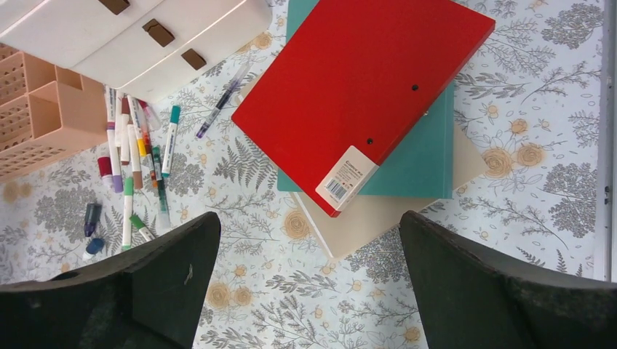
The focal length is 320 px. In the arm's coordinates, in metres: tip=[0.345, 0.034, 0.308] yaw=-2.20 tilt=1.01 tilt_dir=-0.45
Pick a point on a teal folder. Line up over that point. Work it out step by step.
Teal folder: at (412, 174)
Spot straight below the gripper: (370, 213)
Error right in the picture ≈ 0.056 m
Error up in the picture ≈ 0.048 m
Picture right, in the arm's axes = (cos(yaw), sin(yaw)) = (cos(-2.20), sin(-2.20)) = (-0.589, -0.808)
Picture up, in the arm's axes = (-sin(yaw), cos(yaw)) = (0.808, -0.589)
Move = error right · picture right + error up · picture up = 0.056 · (-0.589, -0.808) + 0.048 · (0.808, -0.589) = (0.006, -0.074) m
Target = tip + move = (0.345, 0.034) + (0.006, -0.074) = (0.351, -0.040) m
Distance to move = √(0.006² + (-0.074)²) = 0.074 m
Lined up already (within 0.02 m)? 0.074 ≥ 0.02, so no
